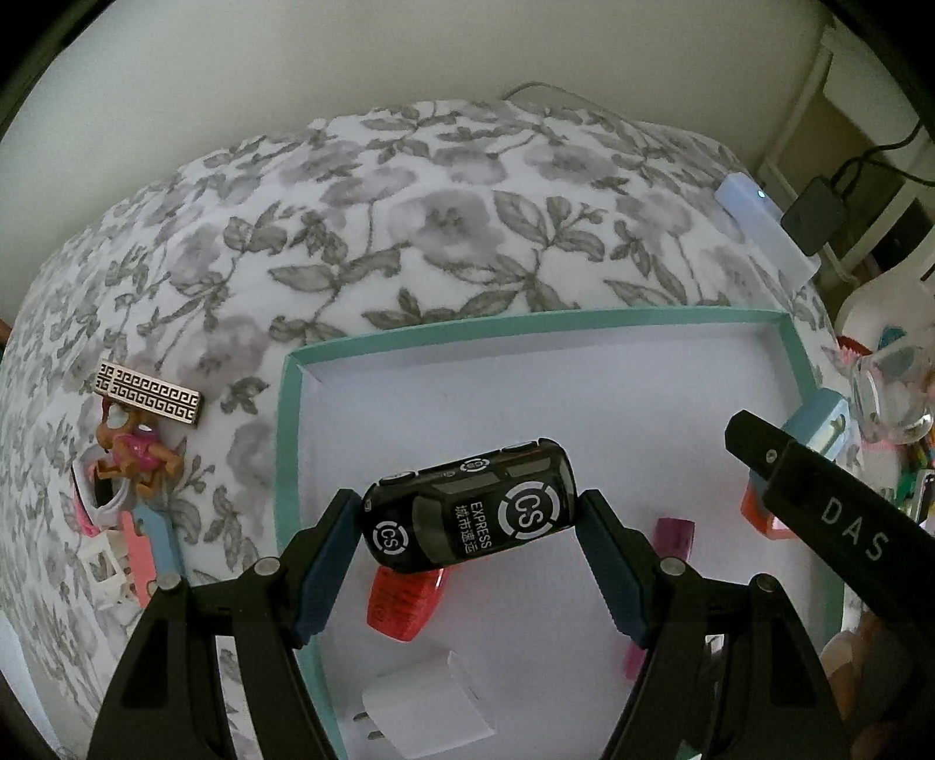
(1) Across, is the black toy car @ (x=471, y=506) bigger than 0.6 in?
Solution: Yes
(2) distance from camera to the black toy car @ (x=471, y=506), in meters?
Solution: 0.099 m
